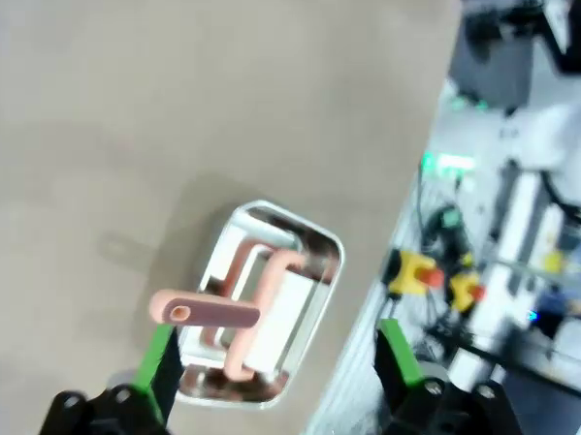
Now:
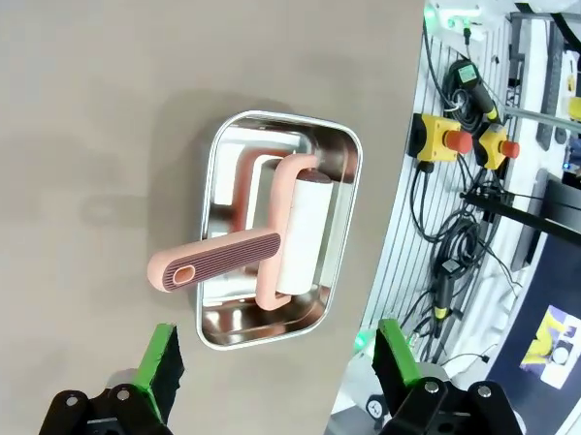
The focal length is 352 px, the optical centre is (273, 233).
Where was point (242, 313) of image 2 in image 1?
[205, 378]
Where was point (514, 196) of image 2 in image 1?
[476, 336]
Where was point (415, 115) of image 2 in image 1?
[394, 249]
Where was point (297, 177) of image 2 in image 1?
[285, 268]
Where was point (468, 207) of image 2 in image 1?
[429, 343]
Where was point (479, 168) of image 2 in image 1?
[446, 306]
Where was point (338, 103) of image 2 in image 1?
[331, 218]
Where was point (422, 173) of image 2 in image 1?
[390, 303]
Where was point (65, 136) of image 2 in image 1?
[108, 174]
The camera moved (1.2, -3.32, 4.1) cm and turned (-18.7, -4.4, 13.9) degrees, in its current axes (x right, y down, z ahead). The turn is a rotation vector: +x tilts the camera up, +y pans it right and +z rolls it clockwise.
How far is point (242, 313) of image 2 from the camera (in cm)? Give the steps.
In image 1: (205, 378)
Lens distortion: too large to triangulate
Estimated depth ≈ 30.9 cm
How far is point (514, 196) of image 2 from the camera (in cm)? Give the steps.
In image 1: (476, 336)
Lens distortion: too large to triangulate
Estimated depth ≈ 77.0 cm
